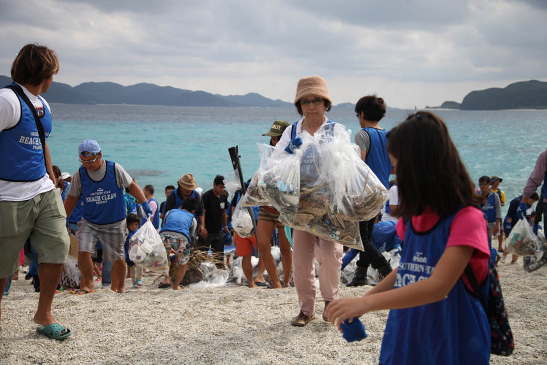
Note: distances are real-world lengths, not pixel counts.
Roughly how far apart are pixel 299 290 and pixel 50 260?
1.94m

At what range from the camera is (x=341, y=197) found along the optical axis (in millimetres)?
3230

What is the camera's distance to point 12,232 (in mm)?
3242

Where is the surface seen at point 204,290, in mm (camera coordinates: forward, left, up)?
(5609, 841, -1305)

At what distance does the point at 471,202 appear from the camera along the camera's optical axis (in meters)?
1.70

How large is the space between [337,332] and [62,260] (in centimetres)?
216

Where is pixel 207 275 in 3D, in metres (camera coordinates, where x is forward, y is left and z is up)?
(7.44, 1.07, -1.50)

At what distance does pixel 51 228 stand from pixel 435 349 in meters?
2.83

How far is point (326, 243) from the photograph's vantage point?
3740mm

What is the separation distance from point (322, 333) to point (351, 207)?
1.06 metres

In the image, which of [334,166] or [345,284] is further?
[345,284]

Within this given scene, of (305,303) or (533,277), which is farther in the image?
(533,277)

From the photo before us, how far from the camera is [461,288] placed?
5.59 ft

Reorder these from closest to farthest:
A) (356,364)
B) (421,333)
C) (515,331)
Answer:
(421,333) < (356,364) < (515,331)

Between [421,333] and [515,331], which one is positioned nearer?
[421,333]

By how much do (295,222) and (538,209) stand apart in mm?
4403

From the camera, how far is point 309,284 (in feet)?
12.7

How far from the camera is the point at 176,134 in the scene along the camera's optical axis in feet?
198

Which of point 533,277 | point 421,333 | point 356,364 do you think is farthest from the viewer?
point 533,277

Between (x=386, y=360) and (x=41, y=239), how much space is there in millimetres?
2664

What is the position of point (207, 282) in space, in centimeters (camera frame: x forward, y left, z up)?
(734, 105, -158)

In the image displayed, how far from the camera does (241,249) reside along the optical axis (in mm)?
6621

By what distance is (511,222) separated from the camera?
9.07 metres
